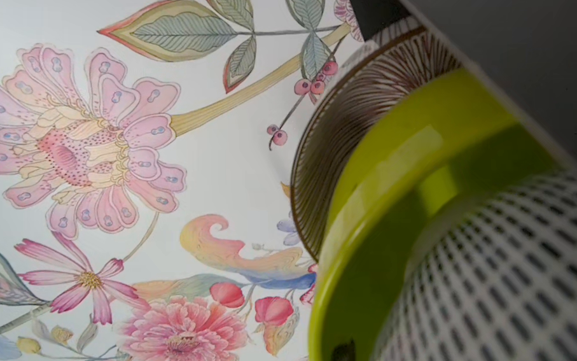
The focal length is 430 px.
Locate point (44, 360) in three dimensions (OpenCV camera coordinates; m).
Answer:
(-0.219, 0.153, 0.477)

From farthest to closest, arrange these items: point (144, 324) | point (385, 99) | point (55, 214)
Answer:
point (144, 324)
point (55, 214)
point (385, 99)

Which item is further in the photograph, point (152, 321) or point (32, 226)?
point (152, 321)

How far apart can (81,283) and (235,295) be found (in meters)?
0.132

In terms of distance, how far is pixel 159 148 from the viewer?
0.363 m

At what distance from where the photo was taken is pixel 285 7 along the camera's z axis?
12.03 inches

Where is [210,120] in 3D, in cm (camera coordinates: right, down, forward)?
(-5.8, -4.7, 35.3)

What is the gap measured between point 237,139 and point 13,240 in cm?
19.0

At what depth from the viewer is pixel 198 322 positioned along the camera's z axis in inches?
18.68

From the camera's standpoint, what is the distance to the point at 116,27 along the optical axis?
12.18 inches

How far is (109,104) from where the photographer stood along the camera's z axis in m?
0.340

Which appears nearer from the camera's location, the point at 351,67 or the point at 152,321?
the point at 351,67

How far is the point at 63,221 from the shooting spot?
1.288 ft

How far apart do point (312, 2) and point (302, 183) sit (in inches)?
8.26

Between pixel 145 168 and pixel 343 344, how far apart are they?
30.0cm

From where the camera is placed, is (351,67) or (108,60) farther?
(108,60)

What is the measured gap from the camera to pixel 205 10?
12.03 inches

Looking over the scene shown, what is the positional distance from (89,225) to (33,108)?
10.3 centimetres

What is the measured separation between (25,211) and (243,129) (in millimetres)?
175

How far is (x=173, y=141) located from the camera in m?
0.361

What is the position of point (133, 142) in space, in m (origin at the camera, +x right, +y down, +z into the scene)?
(-0.114, -0.030, 0.359)

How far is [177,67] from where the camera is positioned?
327mm

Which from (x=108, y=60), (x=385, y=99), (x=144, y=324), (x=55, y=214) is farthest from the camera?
(x=144, y=324)
